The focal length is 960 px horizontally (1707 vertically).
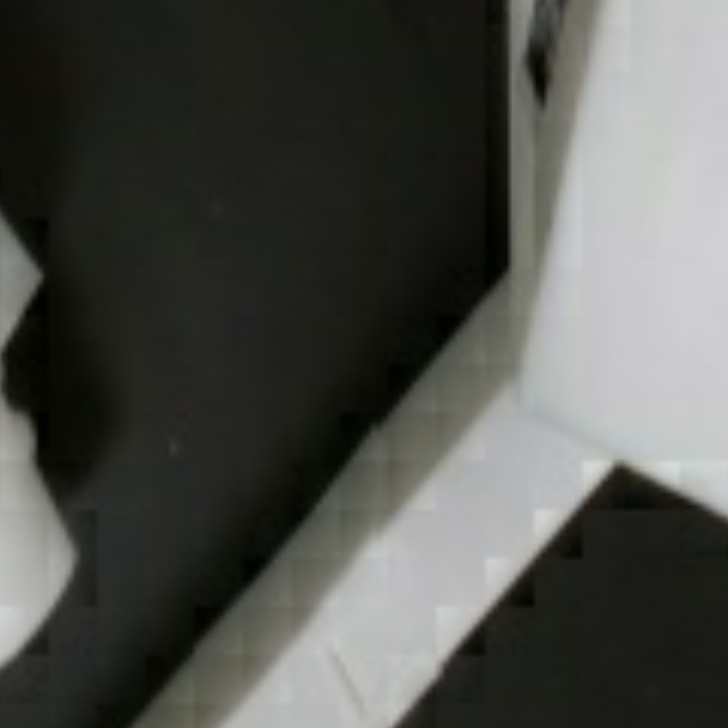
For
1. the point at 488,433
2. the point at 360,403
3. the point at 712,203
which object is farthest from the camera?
the point at 360,403

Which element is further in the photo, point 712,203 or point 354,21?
point 354,21

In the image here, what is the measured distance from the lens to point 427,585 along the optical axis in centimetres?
17.9

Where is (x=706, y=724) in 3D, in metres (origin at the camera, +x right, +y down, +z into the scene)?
(0.080, 0.048, 0.215)

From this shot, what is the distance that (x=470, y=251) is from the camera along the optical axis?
0.19m

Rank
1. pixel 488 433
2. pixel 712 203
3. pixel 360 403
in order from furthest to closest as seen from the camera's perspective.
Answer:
1. pixel 360 403
2. pixel 488 433
3. pixel 712 203

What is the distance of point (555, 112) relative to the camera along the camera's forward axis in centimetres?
11.1

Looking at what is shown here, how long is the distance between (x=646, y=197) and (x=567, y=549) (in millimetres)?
112

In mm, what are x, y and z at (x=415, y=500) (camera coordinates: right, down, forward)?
(10, 14, 178)

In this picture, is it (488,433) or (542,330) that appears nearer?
(542,330)

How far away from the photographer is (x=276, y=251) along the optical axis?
19.5cm

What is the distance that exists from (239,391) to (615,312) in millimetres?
111

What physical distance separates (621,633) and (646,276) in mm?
118

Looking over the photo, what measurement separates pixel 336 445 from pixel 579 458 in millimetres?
55

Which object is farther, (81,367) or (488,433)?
(81,367)

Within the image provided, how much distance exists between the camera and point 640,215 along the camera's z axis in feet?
0.33

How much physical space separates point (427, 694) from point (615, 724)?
44mm

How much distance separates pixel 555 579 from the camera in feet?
0.68

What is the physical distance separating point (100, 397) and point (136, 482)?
0.01m

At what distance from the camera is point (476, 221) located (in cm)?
19.2

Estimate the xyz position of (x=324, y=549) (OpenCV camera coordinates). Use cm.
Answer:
(-0.8, 2.1, 19.3)

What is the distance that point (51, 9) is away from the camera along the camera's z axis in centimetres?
18.6

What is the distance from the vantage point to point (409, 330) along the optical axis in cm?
19.7
